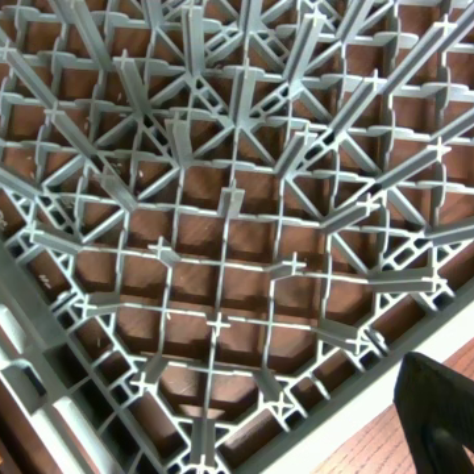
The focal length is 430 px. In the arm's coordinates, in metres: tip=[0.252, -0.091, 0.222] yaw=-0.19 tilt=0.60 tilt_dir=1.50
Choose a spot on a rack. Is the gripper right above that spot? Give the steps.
Rack: pixel (210, 250)
Going straight down, the gripper lands at: (203, 333)
Error right in the picture: about 0.005 m
Error up in the picture: about 0.062 m
Picture right, in the arm's axes = (cos(yaw), sin(yaw)) = (cos(-0.19), sin(-0.19)) = (0.982, -0.189)
Picture up, in the arm's axes = (-sin(yaw), cos(yaw)) = (0.189, 0.982)
Move = error right * picture right + error up * picture up = 0.005 * (0.982, -0.189) + 0.062 * (0.189, 0.982) = (0.017, 0.060) m
New position = tip + move = (0.252, -0.091) + (0.017, 0.060) = (0.269, -0.031) m
Distance to move = sqrt(0.017^2 + 0.060^2) = 0.062 m
Lined up (within 0.02 m)? 0.062 >= 0.02, so no
